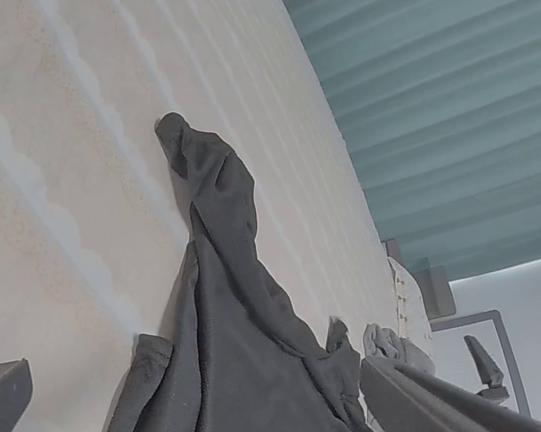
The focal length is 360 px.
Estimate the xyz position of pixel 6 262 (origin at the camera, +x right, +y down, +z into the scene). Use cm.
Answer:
(-10.4, 2.1, 11.9)

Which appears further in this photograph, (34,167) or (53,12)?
(53,12)

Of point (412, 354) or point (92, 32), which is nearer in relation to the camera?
point (92, 32)

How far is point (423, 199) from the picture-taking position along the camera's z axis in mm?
1768

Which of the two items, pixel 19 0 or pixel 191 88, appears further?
pixel 191 88

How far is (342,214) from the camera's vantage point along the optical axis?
0.825 metres

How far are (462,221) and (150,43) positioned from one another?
6.200ft

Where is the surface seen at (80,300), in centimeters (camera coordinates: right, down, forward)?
(-8.6, 4.1, 15.0)

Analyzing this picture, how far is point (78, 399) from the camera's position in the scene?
0.438ft

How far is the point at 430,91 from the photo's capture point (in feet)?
4.890

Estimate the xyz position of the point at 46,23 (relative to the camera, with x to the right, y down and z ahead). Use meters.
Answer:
(-0.123, -0.110, 0.161)

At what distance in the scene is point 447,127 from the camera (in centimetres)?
155.9

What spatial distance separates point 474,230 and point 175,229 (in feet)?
6.393

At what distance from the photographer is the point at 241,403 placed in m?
0.236

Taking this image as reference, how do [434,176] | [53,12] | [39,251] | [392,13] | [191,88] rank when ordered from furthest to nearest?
[434,176]
[392,13]
[191,88]
[53,12]
[39,251]

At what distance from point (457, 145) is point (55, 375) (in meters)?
1.793

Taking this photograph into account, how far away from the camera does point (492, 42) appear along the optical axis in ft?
4.356

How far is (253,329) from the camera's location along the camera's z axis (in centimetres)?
27.3

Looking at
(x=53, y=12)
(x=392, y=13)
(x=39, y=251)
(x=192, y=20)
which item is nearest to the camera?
(x=39, y=251)

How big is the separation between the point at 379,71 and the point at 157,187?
4.923ft

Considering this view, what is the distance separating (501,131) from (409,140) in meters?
0.431

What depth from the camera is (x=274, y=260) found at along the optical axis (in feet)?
1.225

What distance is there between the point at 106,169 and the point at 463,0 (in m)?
1.637
